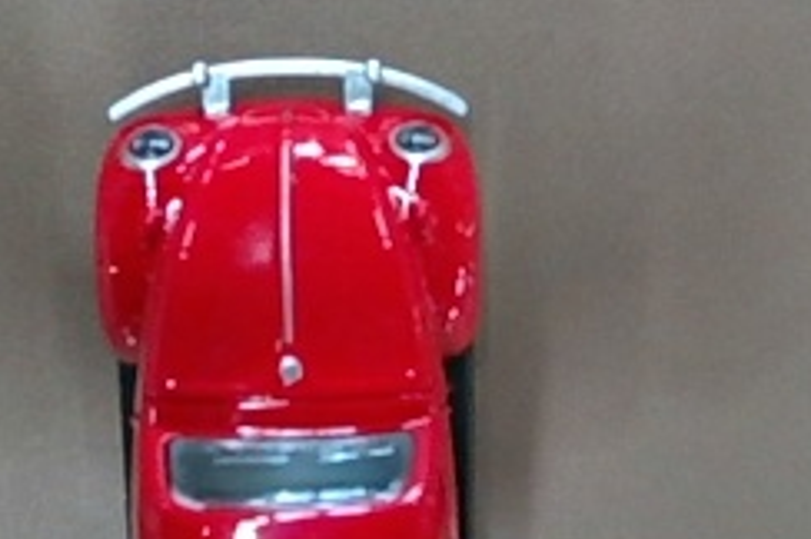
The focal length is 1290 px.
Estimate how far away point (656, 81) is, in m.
0.17
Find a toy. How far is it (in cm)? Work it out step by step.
Location: (284, 237)
Endpoints: (131, 502), (460, 502)
Span in pixels = 460 - 131 = 329 px
Actual span: about 3.6 cm
Depth = focal length * actual span / span in pixels = 1290 * 3.6 / 329 = 14.1 cm
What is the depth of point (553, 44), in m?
0.17
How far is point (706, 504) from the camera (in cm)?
17.5
